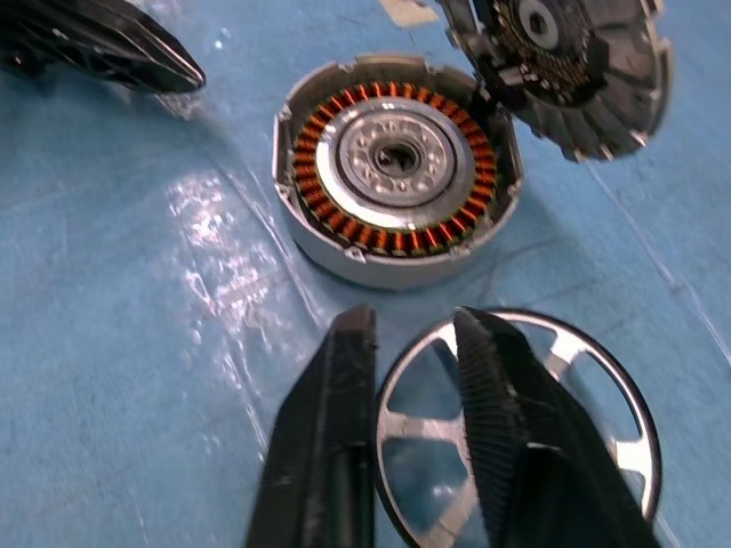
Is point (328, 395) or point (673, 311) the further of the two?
point (673, 311)

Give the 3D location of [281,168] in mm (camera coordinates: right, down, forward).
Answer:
(-29, -39, 165)

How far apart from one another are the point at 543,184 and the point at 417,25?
112 mm

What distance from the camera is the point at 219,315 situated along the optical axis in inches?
6.80

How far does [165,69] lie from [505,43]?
12.6 cm

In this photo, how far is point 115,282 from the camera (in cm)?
17.5

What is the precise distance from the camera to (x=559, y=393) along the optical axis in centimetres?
7.1

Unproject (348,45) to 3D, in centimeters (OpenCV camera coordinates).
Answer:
(-0.6, -11.9, 23.2)

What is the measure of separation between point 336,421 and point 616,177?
199 millimetres

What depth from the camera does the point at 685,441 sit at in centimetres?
16.1

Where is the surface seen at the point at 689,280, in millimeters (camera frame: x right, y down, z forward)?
(137, 2, 187)

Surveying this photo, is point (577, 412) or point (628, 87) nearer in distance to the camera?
point (577, 412)

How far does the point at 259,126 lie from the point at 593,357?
0.567ft

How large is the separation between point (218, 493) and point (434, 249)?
11.0 centimetres

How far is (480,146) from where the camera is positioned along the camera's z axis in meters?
0.180

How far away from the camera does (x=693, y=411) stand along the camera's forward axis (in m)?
0.165

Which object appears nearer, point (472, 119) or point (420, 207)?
point (420, 207)

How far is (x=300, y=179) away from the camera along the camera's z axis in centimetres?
16.8

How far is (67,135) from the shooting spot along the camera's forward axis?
0.656 feet

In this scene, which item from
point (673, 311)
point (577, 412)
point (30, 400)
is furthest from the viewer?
point (673, 311)

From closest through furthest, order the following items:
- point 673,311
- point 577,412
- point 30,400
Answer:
point 577,412 → point 30,400 → point 673,311

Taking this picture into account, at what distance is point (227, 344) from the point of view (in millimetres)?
169

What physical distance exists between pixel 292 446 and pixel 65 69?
0.769ft
